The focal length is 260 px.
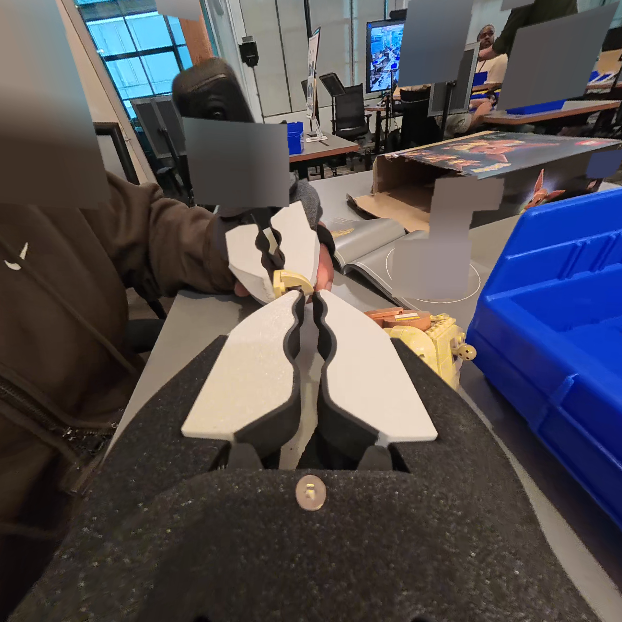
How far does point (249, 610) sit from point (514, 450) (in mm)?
197

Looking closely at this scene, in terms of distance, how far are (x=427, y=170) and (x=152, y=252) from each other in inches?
22.66

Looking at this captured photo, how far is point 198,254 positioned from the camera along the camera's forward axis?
33.3 centimetres

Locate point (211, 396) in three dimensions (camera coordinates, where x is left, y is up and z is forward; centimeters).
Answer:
(2.7, -2.4, 7.2)

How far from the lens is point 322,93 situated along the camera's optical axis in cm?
438.9

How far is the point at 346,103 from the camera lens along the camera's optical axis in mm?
3934

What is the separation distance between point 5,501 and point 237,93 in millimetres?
308

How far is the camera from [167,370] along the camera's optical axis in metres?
0.26

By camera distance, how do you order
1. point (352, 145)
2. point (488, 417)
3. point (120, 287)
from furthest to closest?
point (352, 145)
point (120, 287)
point (488, 417)

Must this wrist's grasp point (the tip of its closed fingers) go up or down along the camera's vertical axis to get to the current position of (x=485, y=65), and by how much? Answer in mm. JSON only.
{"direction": "up", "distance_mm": 1883}

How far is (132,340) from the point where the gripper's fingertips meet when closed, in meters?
0.43

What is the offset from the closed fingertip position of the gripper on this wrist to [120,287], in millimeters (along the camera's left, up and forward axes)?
(236, 21, 181)

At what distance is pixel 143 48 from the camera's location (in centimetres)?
443.7

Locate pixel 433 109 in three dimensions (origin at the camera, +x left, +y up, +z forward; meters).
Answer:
(-0.784, 1.289, 1.668)

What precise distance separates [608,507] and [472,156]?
49.3 centimetres

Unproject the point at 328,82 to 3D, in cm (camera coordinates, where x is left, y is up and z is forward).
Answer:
(-22.7, 292.8, 334.8)

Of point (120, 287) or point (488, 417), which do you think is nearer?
point (488, 417)

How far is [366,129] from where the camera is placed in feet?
13.05

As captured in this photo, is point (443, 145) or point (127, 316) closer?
point (127, 316)

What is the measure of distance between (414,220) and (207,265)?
348 millimetres

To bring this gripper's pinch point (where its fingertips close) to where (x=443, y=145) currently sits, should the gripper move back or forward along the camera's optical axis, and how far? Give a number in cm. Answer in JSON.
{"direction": "forward", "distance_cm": 39.2}

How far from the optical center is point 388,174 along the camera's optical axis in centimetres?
57.3

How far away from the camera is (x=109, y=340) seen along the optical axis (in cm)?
28.9

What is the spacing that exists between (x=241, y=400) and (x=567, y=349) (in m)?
0.16

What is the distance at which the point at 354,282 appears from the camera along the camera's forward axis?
1.105ft

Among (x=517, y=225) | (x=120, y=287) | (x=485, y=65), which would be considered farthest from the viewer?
(x=485, y=65)
